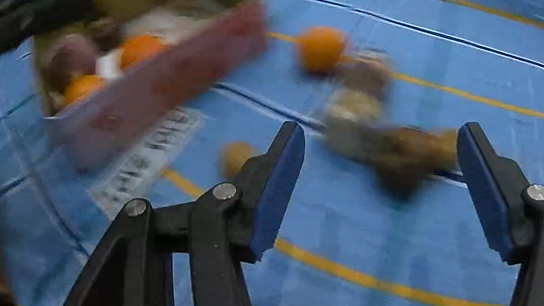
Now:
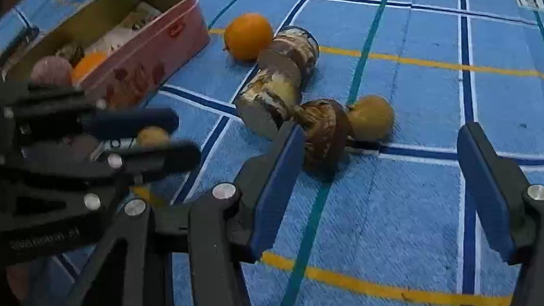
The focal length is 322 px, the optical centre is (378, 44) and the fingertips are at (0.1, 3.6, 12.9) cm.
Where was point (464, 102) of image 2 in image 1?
[521, 141]
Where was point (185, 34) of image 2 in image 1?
[247, 34]
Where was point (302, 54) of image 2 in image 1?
[381, 78]
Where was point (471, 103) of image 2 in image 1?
[528, 143]
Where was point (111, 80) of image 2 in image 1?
[168, 69]
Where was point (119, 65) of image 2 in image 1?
[184, 56]
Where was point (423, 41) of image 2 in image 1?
[487, 81]
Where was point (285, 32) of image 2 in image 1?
[360, 52]
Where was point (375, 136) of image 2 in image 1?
[449, 165]
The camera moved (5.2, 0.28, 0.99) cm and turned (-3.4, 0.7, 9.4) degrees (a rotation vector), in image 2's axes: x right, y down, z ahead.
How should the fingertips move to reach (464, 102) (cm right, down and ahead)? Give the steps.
In image 1: (521, 141)
Lens distortion: too large to triangulate
Depth ≈ 19.9 cm
Right of the camera ≈ 5.5 cm
Down from the camera ≈ 3.7 cm
Offset = (right, down, depth) - fingertips = (5.5, 3.7, 19.9) - (0.1, 3.6, 12.9) = (5.4, 0.1, 7.0) cm
Would the fingertips close on that exact spot? no
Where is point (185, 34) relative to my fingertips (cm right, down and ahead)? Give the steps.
In image 1: (247, 34)
Lens distortion: too large to triangulate
Depth ≈ 22.7 cm
Right of the camera ≈ -15.7 cm
Down from the camera ≈ -0.8 cm
Offset = (right, down, depth) - fingertips = (-15.7, -0.8, 22.7) - (0.1, 3.6, 12.9) = (-15.8, -4.4, 9.8) cm
Would the fingertips close on that exact spot? no
